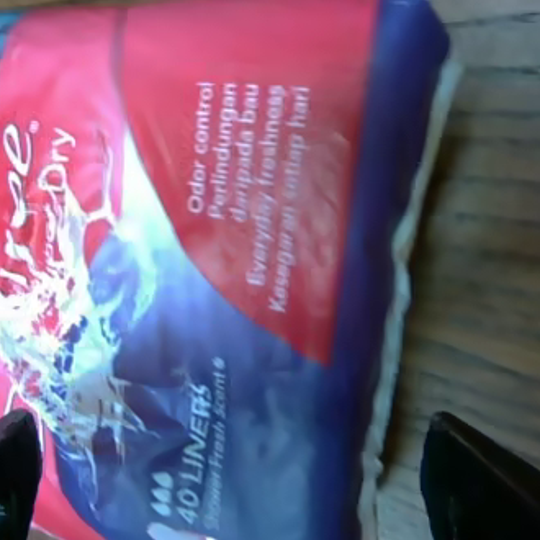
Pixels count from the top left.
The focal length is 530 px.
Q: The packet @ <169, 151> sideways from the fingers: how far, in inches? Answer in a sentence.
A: The side offset from the fingertips to the packet @ <169, 151> works out to 0.4 in left.
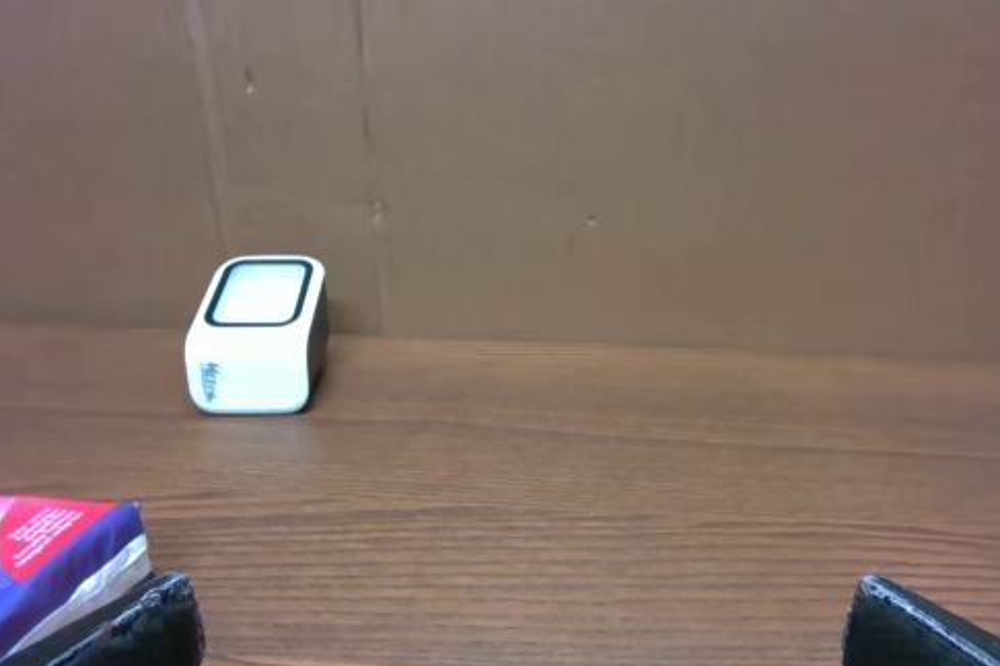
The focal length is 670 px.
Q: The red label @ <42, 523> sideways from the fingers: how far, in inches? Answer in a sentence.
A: The side offset from the fingertips to the red label @ <42, 523> works out to 8.6 in left.
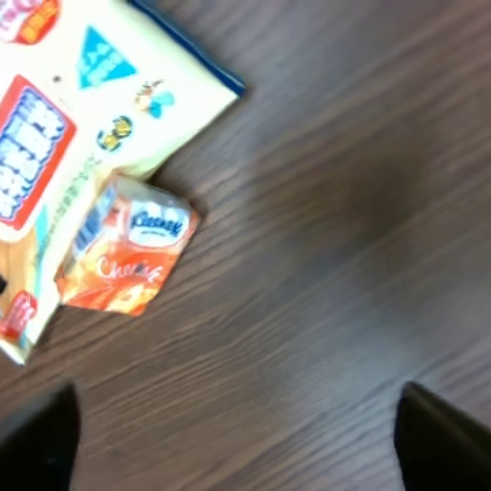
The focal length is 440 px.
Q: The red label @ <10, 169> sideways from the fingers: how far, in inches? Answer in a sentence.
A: The side offset from the fingertips to the red label @ <10, 169> works out to 5.0 in left.
